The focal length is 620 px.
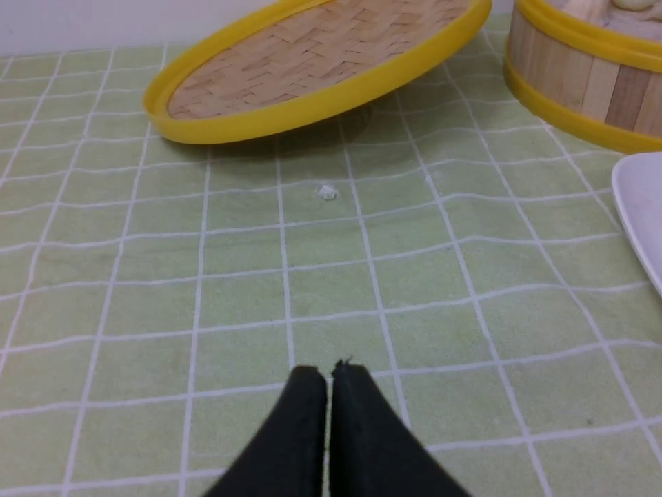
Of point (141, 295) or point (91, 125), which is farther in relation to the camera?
point (91, 125)

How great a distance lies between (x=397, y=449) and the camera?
0.277ft

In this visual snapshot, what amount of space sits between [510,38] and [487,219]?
18.4 centimetres

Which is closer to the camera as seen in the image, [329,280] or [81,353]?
[81,353]

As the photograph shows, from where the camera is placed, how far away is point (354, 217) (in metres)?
0.376

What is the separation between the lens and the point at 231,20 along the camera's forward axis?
581mm

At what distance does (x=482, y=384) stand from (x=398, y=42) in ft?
0.911

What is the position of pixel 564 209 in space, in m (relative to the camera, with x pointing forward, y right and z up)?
(0.374, 0.138, 0.023)

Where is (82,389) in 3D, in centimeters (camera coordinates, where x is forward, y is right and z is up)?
(28.8, -11.6, -6.6)

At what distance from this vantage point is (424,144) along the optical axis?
0.432 metres

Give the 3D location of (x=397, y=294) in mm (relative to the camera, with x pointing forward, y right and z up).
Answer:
(326, 35, -24)

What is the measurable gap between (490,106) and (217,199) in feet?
0.711

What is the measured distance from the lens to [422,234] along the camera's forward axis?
36.0cm

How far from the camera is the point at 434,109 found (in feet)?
1.530

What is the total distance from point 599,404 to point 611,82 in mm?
219

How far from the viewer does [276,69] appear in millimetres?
508

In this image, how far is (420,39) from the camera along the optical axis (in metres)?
0.435

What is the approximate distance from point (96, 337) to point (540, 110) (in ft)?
1.090

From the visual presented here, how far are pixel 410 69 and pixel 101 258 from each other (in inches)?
8.21

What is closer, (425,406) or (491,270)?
(425,406)

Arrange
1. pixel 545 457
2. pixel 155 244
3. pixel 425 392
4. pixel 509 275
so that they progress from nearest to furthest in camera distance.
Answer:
pixel 545 457, pixel 425 392, pixel 509 275, pixel 155 244

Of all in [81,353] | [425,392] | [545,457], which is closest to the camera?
[545,457]

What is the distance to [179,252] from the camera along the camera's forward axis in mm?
358
